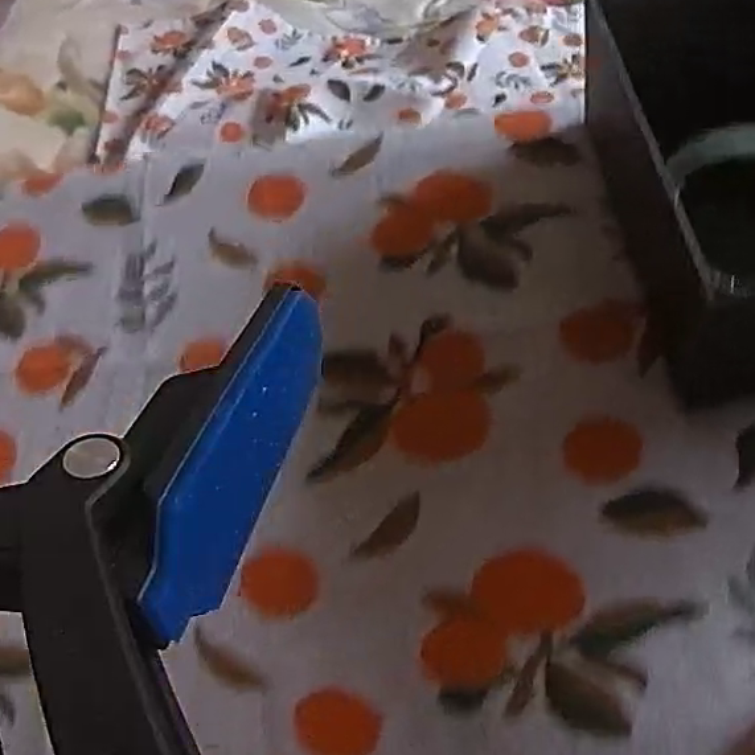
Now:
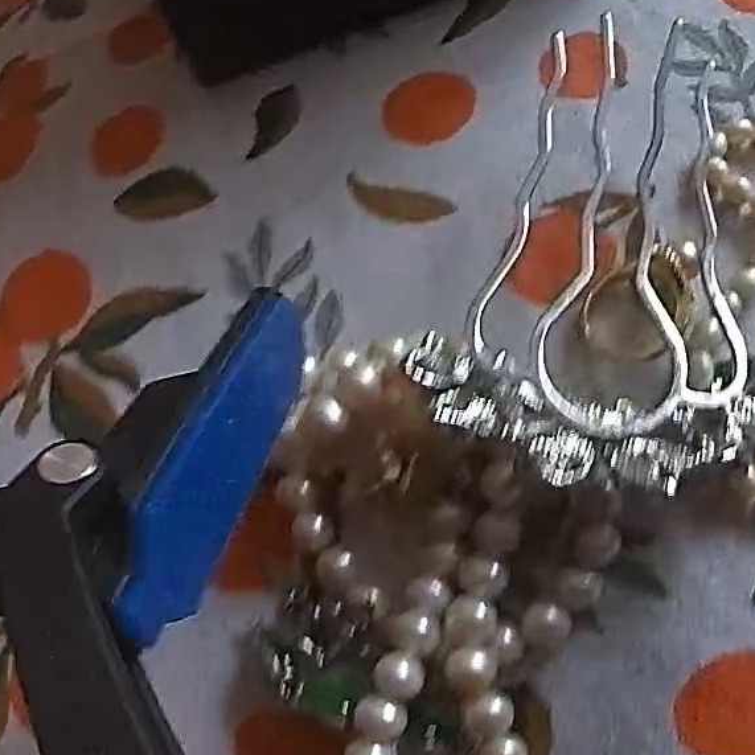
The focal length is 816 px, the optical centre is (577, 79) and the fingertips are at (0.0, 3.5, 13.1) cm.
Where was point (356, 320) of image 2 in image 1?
out of view
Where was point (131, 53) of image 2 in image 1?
[589, 352]
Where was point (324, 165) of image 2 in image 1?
out of view
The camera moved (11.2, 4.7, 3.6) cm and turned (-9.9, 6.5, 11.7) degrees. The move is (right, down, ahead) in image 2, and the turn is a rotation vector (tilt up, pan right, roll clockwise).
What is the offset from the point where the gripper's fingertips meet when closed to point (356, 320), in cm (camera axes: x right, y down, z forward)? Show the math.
Same point in image 1: out of view, so can't triangulate
Estimated depth ~ 14.9 cm
Right of the camera ~ -4.3 cm
Down from the camera ~ 4.7 cm
From the fingertips = (right, down, depth) - fingertips = (-4.3, 4.7, 14.9) - (0.0, 3.5, 13.1) = (-4.3, 1.2, 1.8) cm
Is that point where the fingertips would close? no
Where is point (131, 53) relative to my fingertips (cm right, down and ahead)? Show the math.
Same point in image 1: (589, 352)
Lens distortion: too large to triangulate
Estimated depth ~ 20.1 cm
Right of the camera ~ -12.3 cm
Down from the camera ~ -0.7 cm
From the fingertips = (right, down, depth) - fingertips = (-12.3, -0.7, 20.1) - (0.0, 3.5, 13.1) = (-12.3, -4.2, 7.0) cm
Is that point where the fingertips would close? no
